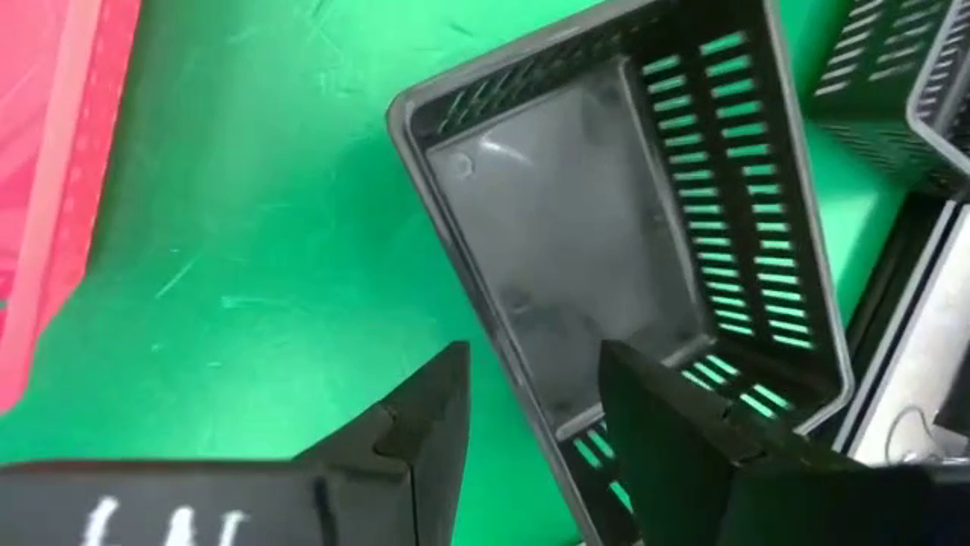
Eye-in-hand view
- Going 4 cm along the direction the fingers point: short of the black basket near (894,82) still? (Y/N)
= Y
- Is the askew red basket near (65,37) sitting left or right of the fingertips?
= left
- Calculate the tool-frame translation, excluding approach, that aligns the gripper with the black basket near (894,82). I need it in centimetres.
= 12.8 right, then 5.9 up
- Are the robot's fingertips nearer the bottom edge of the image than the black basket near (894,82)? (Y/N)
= Y
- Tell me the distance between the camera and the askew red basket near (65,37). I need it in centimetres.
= 9.0
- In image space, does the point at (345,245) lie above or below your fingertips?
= above
